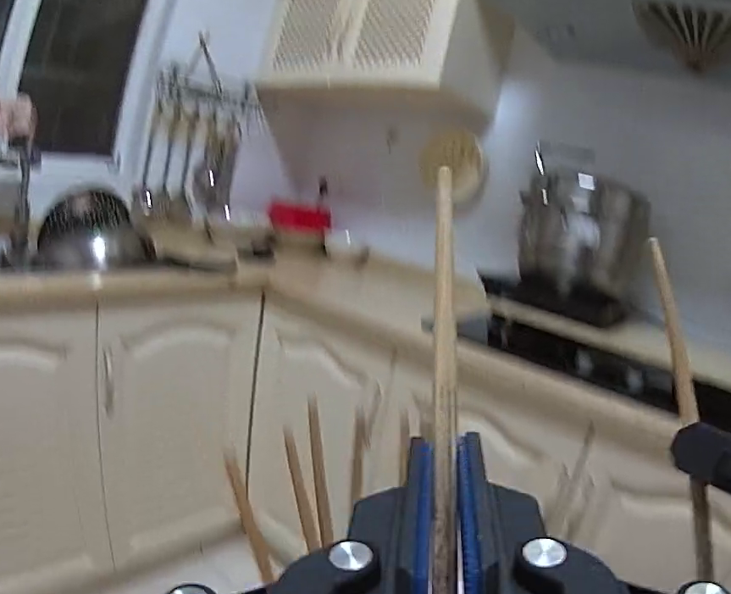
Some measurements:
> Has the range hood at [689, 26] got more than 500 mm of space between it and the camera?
yes
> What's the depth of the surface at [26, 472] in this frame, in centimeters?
Roughly 86 cm.
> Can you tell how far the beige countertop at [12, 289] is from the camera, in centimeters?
About 78 cm.
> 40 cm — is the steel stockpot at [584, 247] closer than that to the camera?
no
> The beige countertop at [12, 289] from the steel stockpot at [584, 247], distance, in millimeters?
roughly 1090 mm
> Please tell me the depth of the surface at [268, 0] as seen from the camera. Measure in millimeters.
It's 1606 mm away.
